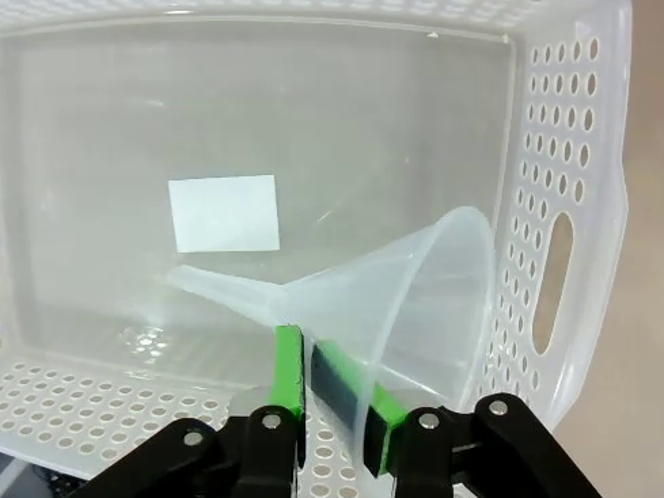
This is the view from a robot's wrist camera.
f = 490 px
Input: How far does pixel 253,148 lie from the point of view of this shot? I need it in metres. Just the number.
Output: 0.215
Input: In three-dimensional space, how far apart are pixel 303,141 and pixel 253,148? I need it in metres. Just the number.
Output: 0.023
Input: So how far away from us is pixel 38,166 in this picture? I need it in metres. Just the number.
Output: 0.221
